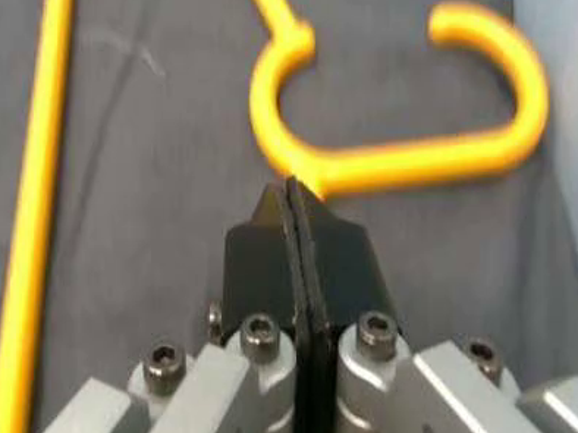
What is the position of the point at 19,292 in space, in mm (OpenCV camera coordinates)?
(-102, 22, 171)

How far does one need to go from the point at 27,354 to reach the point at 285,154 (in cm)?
11.3

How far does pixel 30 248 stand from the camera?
0.583 feet

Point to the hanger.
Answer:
(465, 154)

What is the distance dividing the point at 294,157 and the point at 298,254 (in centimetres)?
7.9

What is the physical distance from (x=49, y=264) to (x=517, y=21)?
22.8 centimetres

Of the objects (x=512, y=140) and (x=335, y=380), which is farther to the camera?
(x=512, y=140)

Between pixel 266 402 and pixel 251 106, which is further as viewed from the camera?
pixel 251 106

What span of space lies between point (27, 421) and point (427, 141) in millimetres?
176

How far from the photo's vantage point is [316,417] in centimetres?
10.2

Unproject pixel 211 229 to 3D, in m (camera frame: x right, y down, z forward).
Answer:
(-0.030, 0.004, 0.185)

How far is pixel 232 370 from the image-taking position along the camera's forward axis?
7.9 centimetres

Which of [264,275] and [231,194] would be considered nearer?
[264,275]

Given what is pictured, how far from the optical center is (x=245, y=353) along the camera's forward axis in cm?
8.9

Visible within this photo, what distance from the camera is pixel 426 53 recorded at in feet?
0.741

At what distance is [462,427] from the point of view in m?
0.071

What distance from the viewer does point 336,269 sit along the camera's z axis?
4.29 inches

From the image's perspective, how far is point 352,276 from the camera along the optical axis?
4.25 inches
